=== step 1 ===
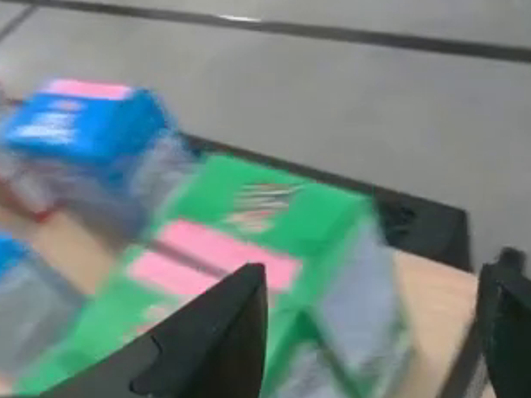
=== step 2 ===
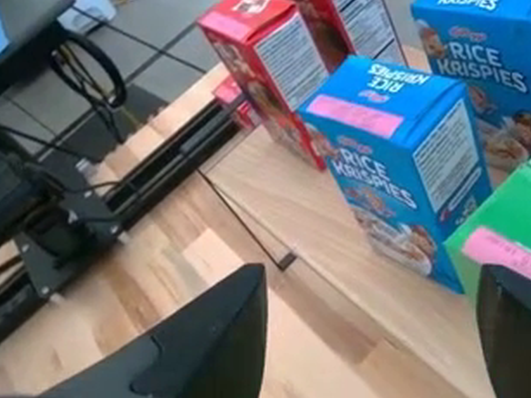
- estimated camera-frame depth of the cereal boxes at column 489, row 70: 0.29 meters
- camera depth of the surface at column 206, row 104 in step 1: 2.16 meters
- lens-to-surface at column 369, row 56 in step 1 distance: 2.03 meters
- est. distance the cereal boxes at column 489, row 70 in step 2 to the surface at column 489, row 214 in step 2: 0.13 meters
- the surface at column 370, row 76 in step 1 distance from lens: 1.95 meters
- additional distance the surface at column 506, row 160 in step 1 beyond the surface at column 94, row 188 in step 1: 1.27 meters
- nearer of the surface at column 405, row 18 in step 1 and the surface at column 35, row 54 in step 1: The surface at column 405, row 18 in step 1
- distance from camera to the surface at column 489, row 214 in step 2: 0.19 meters
